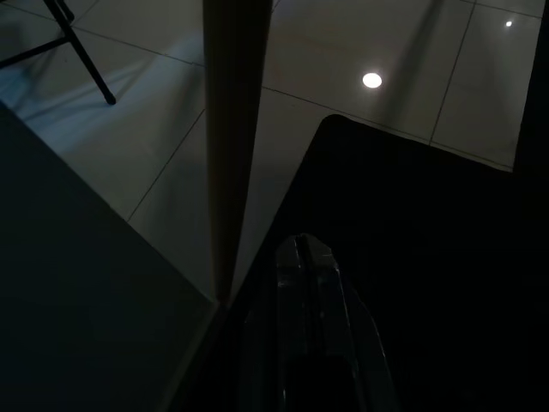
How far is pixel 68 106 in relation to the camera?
1.013m

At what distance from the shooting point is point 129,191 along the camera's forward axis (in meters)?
0.876

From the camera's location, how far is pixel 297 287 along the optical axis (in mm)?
78

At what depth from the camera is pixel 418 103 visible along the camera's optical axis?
940mm

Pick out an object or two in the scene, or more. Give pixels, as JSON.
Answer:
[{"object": "table leg", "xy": [232, 129]}]

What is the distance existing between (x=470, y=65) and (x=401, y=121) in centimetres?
29.2

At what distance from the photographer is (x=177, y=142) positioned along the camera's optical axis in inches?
36.76

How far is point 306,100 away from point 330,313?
0.945 m

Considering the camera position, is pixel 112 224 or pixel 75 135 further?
pixel 75 135

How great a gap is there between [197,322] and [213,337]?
0.119m

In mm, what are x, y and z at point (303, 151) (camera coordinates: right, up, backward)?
(74, 133, -894)

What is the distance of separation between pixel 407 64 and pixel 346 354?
3.581 feet

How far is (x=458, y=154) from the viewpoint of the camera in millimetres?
868

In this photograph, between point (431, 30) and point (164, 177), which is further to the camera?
point (431, 30)

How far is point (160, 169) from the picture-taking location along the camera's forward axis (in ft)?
2.955

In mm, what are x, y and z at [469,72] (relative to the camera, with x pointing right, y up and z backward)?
(549, 368, -976)

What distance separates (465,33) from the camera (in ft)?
3.425

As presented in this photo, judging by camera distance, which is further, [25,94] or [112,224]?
[25,94]
